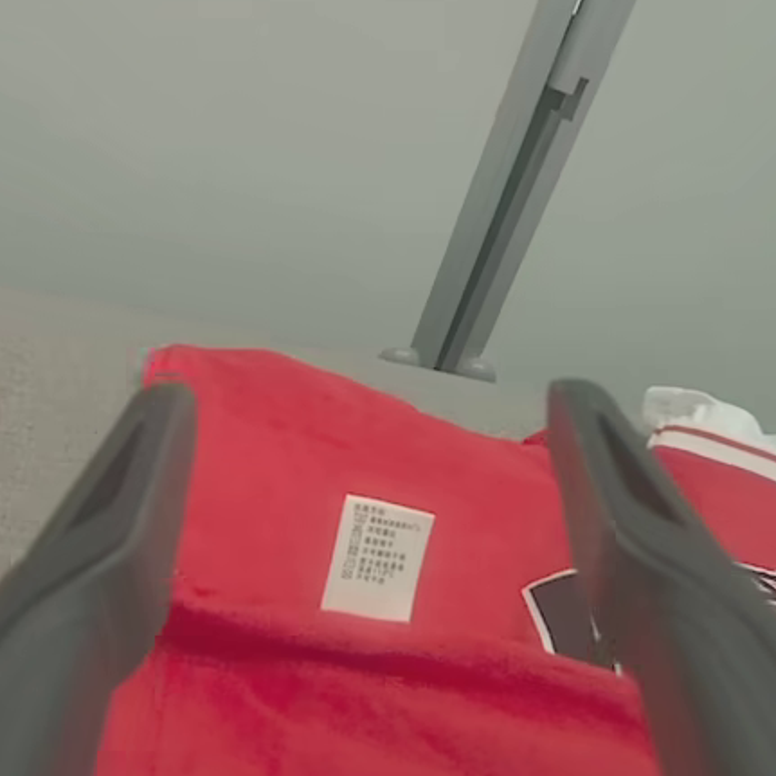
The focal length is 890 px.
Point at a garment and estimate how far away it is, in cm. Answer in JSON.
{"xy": [380, 760], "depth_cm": 22.1}
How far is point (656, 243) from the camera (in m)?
0.762
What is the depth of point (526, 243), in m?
0.740
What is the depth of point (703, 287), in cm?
78.7
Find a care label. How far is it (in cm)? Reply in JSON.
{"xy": [380, 526], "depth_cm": 24.5}
